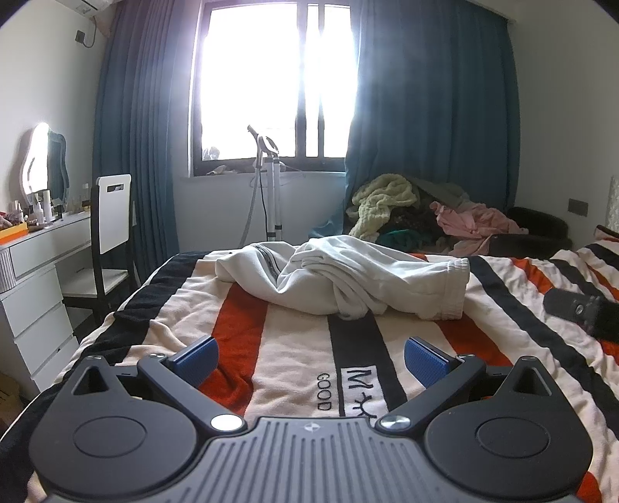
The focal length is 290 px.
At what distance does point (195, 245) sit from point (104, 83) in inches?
60.52

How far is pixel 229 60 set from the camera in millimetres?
1678

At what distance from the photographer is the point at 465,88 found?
159.7 centimetres

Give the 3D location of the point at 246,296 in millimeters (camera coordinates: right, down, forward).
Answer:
(-136, 56, 599)

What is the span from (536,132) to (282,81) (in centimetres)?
196.1

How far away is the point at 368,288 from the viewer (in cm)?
55.0

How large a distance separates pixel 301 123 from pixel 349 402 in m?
1.96

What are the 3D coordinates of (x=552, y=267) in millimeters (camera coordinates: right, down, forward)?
(841, -9, 747)

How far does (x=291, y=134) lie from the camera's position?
1926 mm

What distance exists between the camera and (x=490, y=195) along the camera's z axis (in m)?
1.89

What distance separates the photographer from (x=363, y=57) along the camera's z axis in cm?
151.2

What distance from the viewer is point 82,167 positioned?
148.7cm

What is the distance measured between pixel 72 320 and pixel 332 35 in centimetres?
268.6

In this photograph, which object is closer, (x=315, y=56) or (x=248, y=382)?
(x=248, y=382)

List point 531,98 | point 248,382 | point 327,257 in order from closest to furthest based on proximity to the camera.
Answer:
point 248,382 < point 327,257 < point 531,98

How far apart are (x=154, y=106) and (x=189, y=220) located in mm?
880

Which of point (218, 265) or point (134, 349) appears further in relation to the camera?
point (218, 265)

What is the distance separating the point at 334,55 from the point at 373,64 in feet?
1.14

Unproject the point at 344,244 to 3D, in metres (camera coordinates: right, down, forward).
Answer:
(0.081, -0.061, 0.696)

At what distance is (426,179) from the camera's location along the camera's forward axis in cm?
180.6

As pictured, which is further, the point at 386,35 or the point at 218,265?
the point at 386,35

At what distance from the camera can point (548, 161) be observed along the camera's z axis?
1444 millimetres

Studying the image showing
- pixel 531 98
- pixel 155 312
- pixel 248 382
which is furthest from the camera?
pixel 531 98
